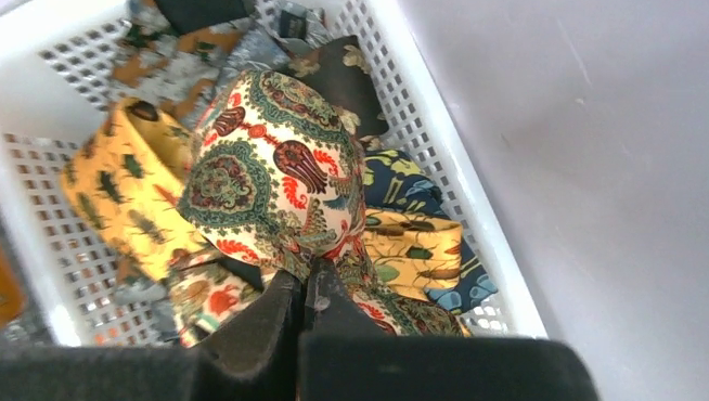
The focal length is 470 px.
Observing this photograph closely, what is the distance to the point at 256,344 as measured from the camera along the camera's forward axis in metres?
0.078

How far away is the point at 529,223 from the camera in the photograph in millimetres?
265

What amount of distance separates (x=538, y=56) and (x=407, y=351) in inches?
7.67

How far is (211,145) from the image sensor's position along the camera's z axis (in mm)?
136

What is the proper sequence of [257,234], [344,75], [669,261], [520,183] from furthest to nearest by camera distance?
[344,75] → [520,183] → [669,261] → [257,234]

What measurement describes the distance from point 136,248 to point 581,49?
25.0 cm

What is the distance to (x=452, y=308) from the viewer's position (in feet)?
1.006

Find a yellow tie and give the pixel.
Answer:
[127, 191]

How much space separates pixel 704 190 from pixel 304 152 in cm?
12.9

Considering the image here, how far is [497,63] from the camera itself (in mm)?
225

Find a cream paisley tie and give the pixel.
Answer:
(274, 164)

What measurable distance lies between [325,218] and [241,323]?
52 mm

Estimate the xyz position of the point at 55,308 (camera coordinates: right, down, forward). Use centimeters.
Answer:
(-17.1, 6.2, 25.7)

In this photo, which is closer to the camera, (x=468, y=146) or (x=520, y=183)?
(x=520, y=183)

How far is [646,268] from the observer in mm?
197

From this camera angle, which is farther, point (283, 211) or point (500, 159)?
point (500, 159)

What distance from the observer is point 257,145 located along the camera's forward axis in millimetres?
132

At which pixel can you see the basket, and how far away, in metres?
(441, 142), 0.292 metres

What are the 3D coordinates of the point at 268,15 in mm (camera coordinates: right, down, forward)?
(-61, -131, 332)

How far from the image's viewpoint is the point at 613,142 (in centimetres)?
18.1
